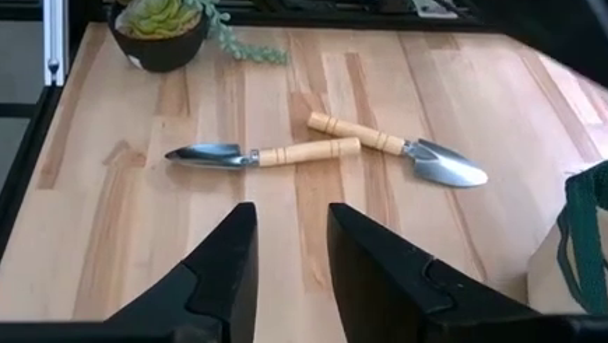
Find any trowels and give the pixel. (260,156)
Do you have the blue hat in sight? no
